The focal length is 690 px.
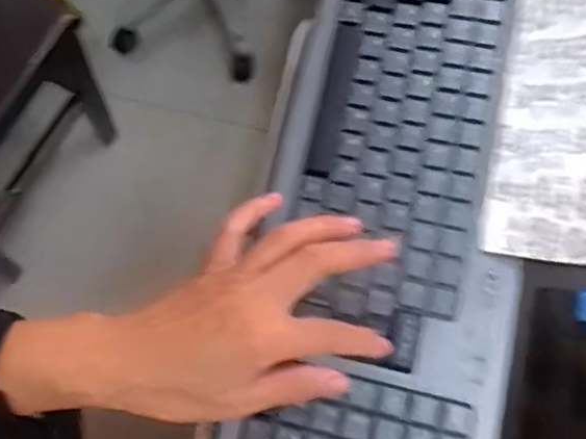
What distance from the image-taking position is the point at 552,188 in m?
0.453

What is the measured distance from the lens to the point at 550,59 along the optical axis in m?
0.481

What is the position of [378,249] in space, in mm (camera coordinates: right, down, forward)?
(48, 17, 405)

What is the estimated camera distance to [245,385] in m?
0.363

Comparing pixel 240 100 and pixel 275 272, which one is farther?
pixel 240 100

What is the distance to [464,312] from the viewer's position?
1.482ft

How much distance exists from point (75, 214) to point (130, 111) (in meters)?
0.235

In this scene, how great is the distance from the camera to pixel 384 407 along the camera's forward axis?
1.420 ft

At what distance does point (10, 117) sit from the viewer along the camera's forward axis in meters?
0.968

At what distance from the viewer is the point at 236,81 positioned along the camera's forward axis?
1.360 metres

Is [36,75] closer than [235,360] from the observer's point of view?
No

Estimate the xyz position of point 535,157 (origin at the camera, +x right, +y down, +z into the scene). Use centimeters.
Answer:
(15.5, -4.1, 46.5)

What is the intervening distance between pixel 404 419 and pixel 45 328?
220 millimetres

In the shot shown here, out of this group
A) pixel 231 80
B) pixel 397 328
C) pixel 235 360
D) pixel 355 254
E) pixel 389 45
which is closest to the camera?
pixel 235 360

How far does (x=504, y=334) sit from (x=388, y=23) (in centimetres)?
22.4

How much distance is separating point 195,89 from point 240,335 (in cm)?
106.8

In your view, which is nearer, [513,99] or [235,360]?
[235,360]

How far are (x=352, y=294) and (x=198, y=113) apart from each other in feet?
3.220

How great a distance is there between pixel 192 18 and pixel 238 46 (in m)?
0.109

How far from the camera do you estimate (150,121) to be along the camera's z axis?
1.364 m

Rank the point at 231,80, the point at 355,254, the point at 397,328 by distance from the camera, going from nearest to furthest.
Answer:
1. the point at 355,254
2. the point at 397,328
3. the point at 231,80

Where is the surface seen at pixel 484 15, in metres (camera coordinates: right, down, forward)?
(0.132, -0.143, 0.493)

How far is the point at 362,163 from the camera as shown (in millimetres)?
473
